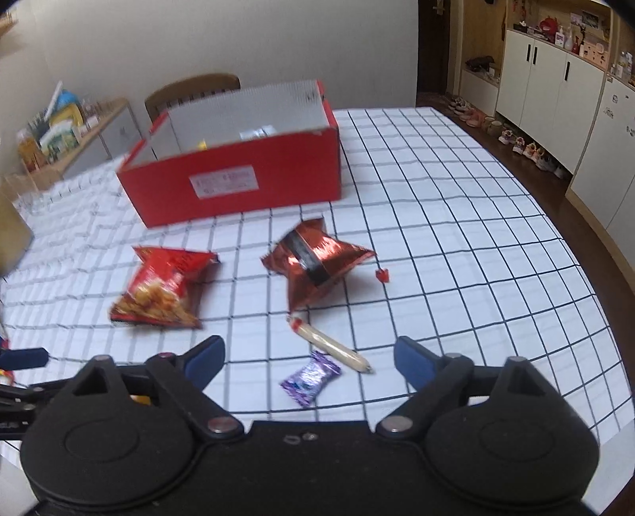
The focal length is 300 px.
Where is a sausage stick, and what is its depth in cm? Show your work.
Location: (333, 347)
Edges: (287, 319), (373, 372)
Size in the image = sqrt((373 - 287)^2 + (372 - 319)^2) = 101 px
Real size ≈ 8.9 cm
Depth = focal length * real size / size in the image = 300 * 8.9 / 101 = 26.4 cm
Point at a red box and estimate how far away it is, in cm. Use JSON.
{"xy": [237, 183], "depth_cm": 33.6}
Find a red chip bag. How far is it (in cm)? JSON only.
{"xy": [162, 286], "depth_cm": 25.0}
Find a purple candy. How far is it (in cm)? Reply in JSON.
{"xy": [312, 376], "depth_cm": 23.1}
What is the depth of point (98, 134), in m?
0.758
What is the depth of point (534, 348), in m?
0.219
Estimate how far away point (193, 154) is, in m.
0.294
